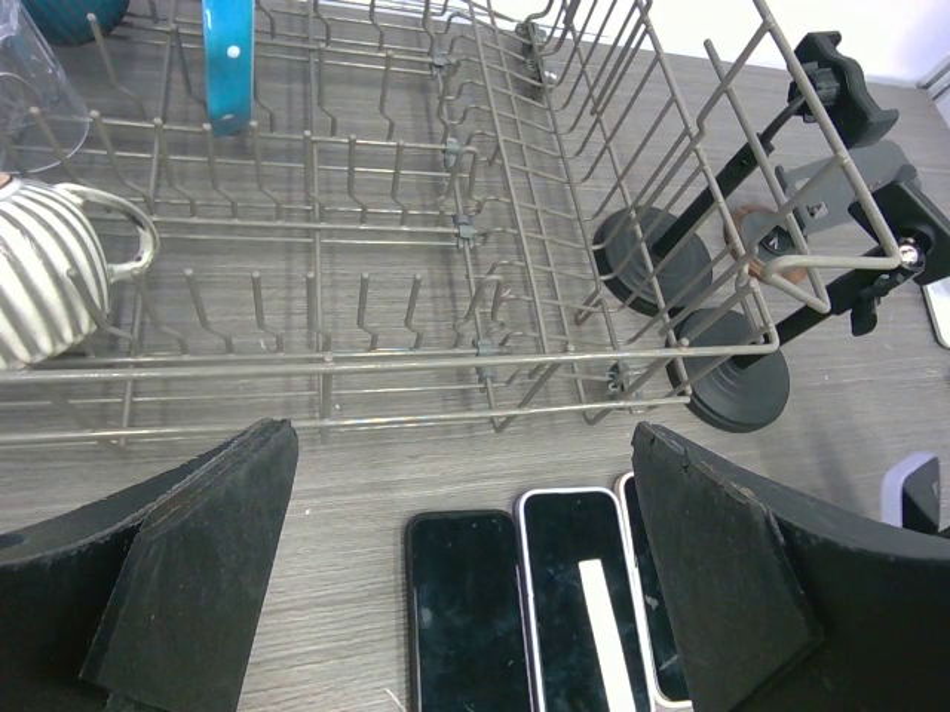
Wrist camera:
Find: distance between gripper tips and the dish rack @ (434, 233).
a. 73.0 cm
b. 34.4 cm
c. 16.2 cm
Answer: b
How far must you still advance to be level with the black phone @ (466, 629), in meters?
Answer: 0.017 m
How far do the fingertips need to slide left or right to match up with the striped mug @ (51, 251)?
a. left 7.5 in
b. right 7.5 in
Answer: a
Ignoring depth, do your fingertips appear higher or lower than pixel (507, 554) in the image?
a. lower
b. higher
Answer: b
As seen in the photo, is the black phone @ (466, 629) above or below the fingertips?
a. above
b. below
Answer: b
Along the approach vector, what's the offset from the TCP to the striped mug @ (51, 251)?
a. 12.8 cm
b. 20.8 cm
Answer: a
